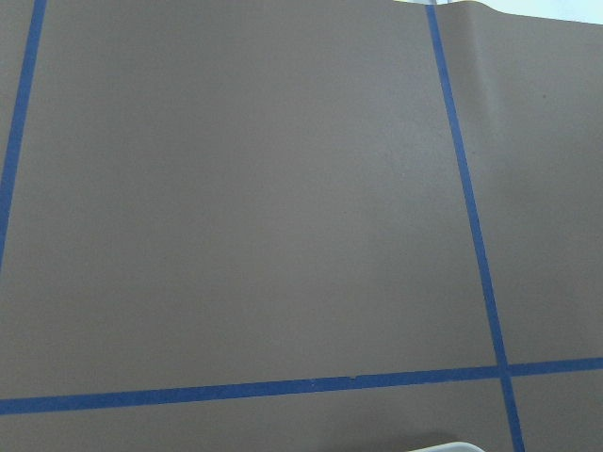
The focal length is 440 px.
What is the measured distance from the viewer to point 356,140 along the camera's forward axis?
1.371 ft

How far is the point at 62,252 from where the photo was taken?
13.12 inches

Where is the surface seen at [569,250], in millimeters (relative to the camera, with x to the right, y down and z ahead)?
(259, 21, 424)

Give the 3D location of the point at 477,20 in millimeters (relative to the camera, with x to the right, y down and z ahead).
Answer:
(199, -237, 497)

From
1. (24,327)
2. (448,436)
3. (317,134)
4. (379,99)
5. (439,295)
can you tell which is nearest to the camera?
(24,327)

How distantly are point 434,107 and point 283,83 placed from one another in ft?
0.516

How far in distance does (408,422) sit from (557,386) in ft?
0.463

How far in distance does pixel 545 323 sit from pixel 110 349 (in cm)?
36.4

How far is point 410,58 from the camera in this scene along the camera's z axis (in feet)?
1.525

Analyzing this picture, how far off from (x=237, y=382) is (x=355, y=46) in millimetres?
347

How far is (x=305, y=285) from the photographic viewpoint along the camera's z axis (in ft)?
1.186

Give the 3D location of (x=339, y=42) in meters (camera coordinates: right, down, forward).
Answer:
(0.039, -0.192, 0.454)

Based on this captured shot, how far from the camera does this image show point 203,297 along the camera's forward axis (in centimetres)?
34.3

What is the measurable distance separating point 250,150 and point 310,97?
0.085 m

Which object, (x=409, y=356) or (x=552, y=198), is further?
(x=552, y=198)

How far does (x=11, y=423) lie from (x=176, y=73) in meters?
0.306

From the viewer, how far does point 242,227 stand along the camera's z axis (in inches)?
14.48

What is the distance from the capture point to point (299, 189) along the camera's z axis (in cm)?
38.9

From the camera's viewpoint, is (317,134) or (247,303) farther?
(317,134)

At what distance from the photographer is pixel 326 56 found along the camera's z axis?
0.444 m

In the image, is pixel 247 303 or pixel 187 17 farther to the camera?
pixel 187 17

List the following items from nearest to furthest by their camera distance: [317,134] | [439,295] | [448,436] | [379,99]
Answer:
1. [448,436]
2. [439,295]
3. [317,134]
4. [379,99]

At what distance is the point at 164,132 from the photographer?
38.2 cm
